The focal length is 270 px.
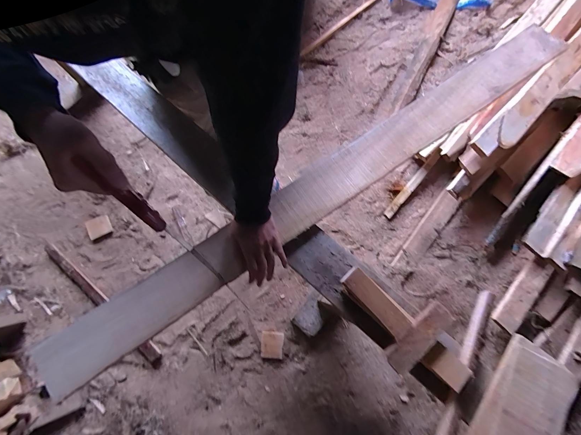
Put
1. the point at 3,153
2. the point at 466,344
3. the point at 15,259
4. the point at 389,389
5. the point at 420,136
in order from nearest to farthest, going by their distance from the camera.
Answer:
the point at 466,344
the point at 420,136
the point at 389,389
the point at 15,259
the point at 3,153

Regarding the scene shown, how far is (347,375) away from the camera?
1160mm

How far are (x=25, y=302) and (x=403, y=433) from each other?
1.723m

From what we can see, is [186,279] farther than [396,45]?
No

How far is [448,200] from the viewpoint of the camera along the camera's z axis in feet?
4.396

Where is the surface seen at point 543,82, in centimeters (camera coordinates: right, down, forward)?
(120.4, -64.2, 124.9)

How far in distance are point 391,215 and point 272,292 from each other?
70.1 cm

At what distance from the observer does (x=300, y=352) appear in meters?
1.190

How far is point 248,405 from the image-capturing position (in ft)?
3.779

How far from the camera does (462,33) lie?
1.621 m

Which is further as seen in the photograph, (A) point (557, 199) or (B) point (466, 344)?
(A) point (557, 199)

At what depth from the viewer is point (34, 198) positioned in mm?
1351

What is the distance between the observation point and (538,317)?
118.7 cm

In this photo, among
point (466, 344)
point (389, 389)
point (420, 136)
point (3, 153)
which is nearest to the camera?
point (466, 344)

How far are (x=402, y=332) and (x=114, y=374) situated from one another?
1292 mm

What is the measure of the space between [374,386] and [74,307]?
1.369 metres

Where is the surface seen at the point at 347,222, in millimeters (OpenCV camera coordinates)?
(290, 26, 1346)

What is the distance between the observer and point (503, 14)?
171.7 centimetres

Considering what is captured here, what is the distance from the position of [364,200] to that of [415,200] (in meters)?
0.277

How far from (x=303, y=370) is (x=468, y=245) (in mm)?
995

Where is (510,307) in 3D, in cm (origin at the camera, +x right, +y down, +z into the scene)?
(94.4, 38.7, 114.2)

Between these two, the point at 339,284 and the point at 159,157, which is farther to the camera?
the point at 159,157

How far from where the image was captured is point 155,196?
1379mm
